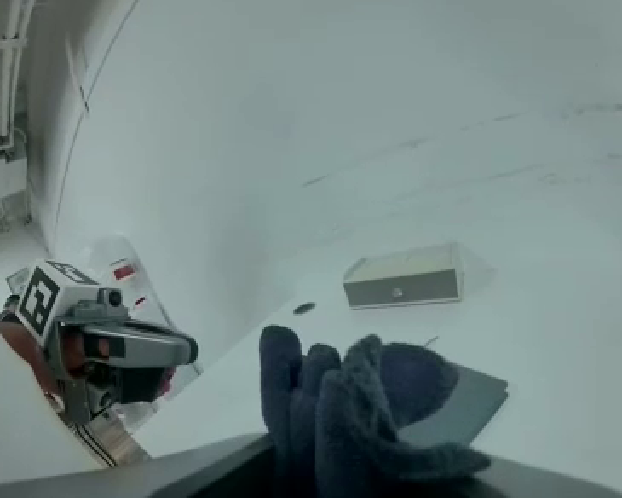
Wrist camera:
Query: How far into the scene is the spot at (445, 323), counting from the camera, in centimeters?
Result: 38.9 centimeters
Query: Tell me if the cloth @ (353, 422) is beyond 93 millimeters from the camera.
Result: no
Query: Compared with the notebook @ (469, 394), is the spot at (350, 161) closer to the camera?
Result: no
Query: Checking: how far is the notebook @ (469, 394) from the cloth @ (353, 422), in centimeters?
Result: 23.7 centimeters
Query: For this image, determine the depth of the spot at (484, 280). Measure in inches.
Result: 18.9 inches
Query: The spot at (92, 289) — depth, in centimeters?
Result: 22.8 centimeters
